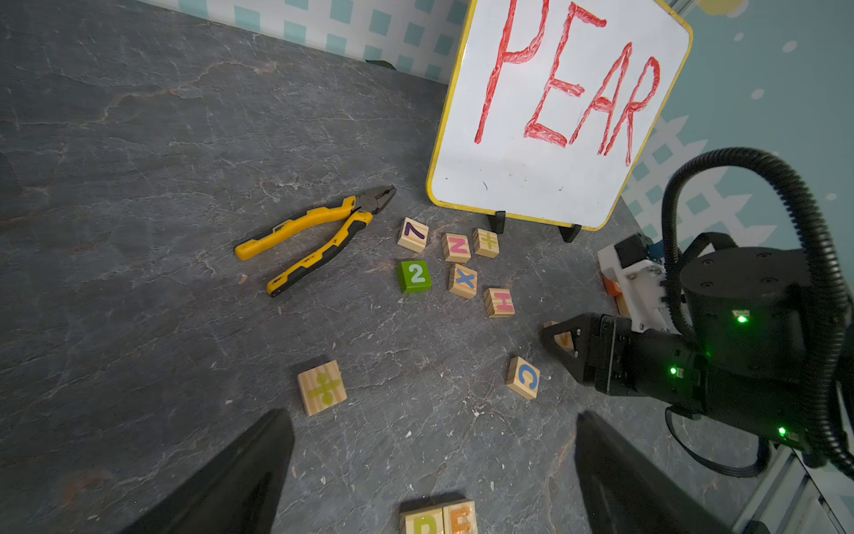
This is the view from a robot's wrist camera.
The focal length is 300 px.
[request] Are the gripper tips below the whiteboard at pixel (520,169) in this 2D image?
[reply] Yes.
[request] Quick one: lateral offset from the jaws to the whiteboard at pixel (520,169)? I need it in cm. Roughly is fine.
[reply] Right: 12 cm.
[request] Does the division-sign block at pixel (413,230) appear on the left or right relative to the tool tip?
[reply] Left.
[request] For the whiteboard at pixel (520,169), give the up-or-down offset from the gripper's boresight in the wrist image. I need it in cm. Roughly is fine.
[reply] Up: 1 cm.
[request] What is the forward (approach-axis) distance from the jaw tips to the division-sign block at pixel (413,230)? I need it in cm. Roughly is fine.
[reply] 25 cm.
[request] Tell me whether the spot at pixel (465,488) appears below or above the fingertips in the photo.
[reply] Below.
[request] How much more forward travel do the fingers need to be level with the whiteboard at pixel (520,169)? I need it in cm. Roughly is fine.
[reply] 33 cm.
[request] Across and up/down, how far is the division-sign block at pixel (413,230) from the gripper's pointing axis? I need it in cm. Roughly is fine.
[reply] Left: 2 cm, down: 4 cm.
